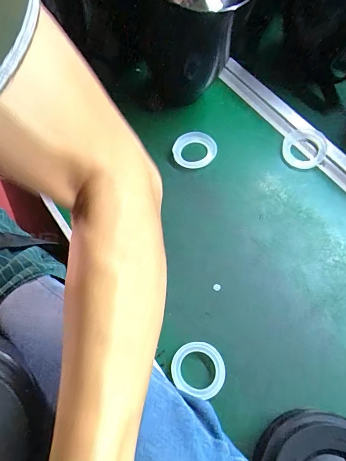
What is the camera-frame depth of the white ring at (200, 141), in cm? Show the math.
Edges: (171, 150), (217, 150)
Physical size across the line of sight ~ 6.5 cm
Size in pixels = 217 - 171 = 46 px
Focal length ~ 320 px
Depth = focal length * physical size / size in pixels = 320 * 6.5 / 46 = 45.2 cm
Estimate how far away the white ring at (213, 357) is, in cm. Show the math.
Edges: (200, 341), (201, 399)
Physical size across the line of sight ~ 6.3 cm
Size in pixels = sqrt((201 - 200)**2 + (399 - 341)**2) = 58 px
Depth = focal length * physical size / size in pixels = 320 * 6.3 / 58 = 34.8 cm
